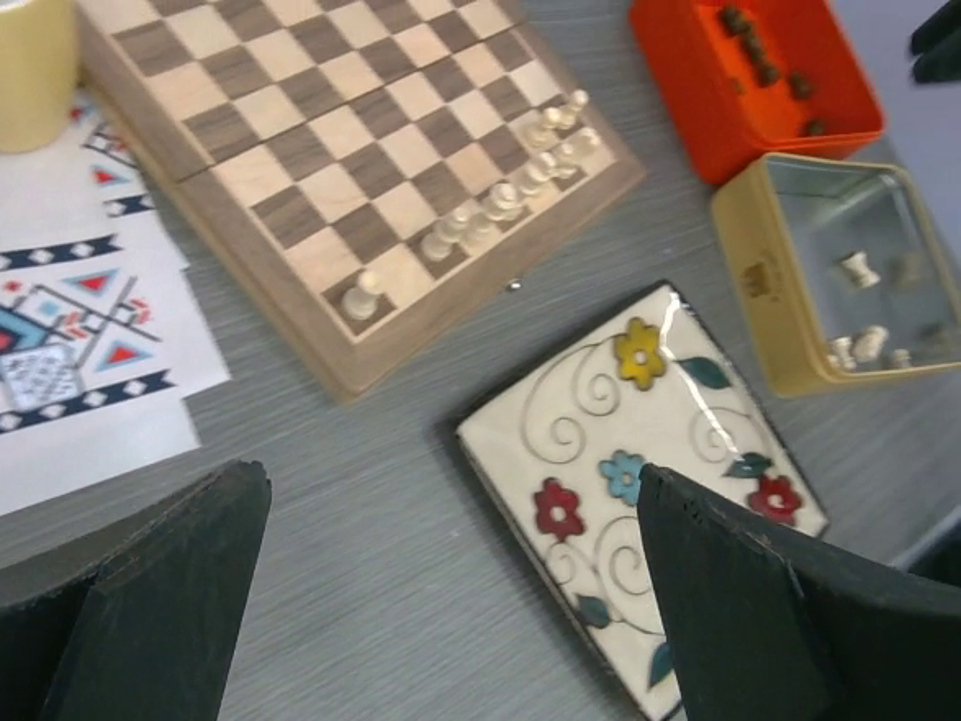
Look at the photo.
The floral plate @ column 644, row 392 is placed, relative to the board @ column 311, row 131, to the right in this shot.
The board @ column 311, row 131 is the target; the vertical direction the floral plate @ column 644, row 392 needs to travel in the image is up.
